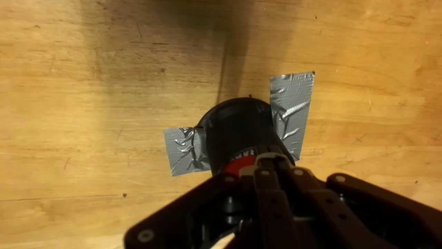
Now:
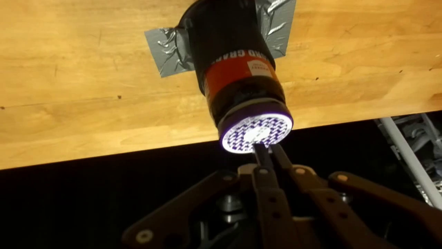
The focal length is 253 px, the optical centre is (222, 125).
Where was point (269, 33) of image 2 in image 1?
[284, 137]
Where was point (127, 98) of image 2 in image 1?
[132, 197]
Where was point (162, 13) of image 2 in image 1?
[184, 114]
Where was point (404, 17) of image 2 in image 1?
[410, 129]
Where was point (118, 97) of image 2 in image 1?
[124, 195]
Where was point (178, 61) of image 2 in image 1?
[192, 160]
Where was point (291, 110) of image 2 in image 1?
hidden
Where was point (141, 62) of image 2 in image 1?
[154, 159]
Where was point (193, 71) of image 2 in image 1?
[207, 171]
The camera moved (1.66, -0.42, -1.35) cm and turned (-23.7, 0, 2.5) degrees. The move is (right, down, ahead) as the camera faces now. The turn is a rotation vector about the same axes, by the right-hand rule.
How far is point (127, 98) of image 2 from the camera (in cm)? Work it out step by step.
In image 1: (132, 197)
Lens distortion: small
Without the rotation = (132, 197) rotated by (23.7, 0, -2.5) degrees = (136, 94)
Shift in x = 136 - 127 = 9 px, too small to triangulate
Depth by eye ≈ 33.9 cm
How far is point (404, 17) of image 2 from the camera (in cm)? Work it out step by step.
In image 1: (410, 129)
Lens distortion: small
Without the rotation = (410, 129) rotated by (23.7, 0, -2.5) degrees = (425, 9)
Shift in x = 425 - 404 = 21 px
Pixels from centre = 425 - 222 = 203 px
Depth = (focal length * move right - pixels from centre * move ahead) / shift = (253 * 1.66 - 203 * (-1.35)) / 21 = (419.98 - (-274.05)) / 21 = 694.03 / 21 = 33.0 cm
